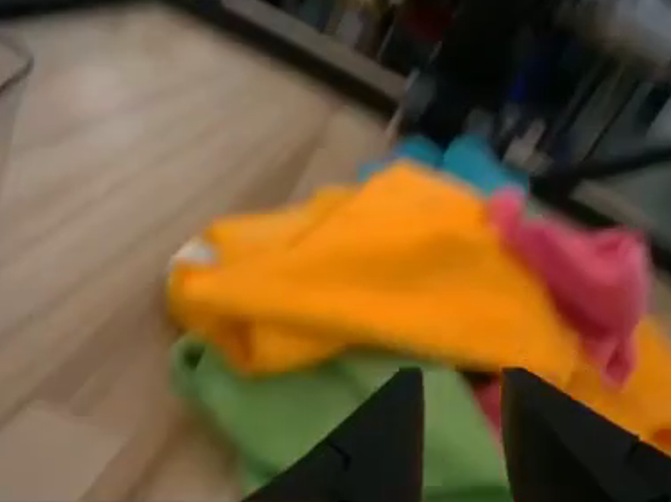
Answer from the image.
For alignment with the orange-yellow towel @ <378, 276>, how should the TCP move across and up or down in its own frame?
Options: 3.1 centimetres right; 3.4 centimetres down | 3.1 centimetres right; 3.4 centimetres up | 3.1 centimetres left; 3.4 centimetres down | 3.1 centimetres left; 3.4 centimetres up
3.1 centimetres left; 3.4 centimetres down
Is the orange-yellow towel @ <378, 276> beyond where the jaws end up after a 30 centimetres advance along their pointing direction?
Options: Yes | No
No
